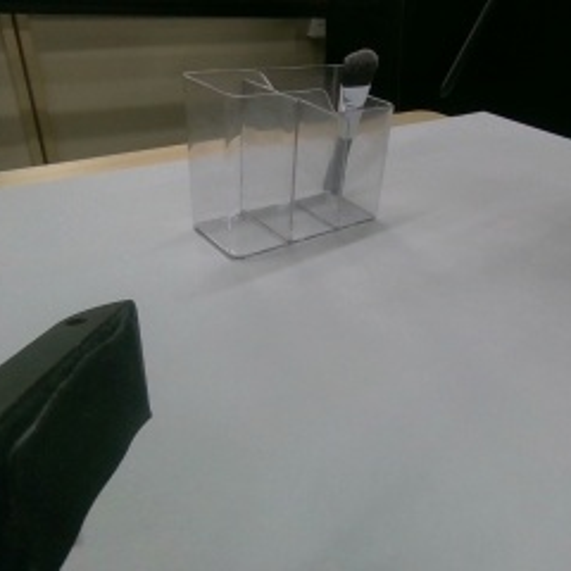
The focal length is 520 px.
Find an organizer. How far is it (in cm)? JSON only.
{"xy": [291, 160], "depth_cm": 31.1}
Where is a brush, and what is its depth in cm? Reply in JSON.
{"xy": [348, 122], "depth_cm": 32.6}
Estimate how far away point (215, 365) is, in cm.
24.2
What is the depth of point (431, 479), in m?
0.198
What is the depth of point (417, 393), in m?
0.238
